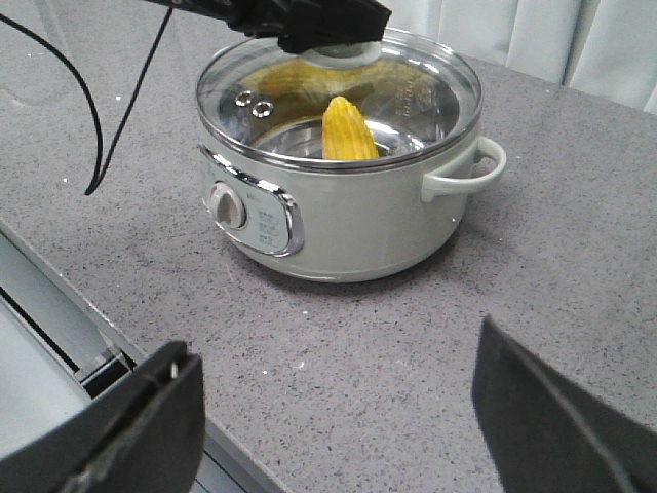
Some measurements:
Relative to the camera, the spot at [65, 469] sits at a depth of 0.067 m.
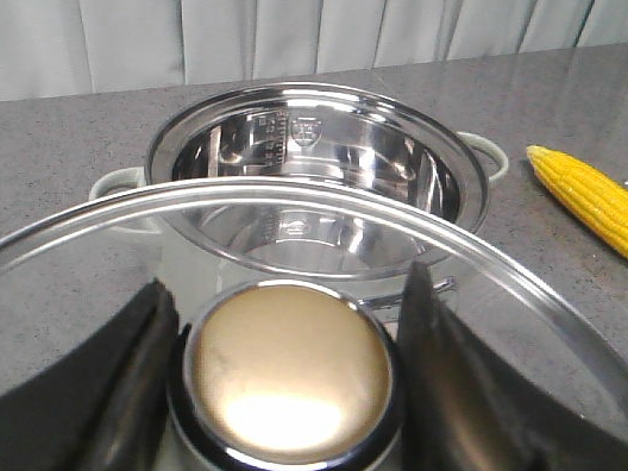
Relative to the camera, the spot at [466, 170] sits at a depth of 0.411 m.
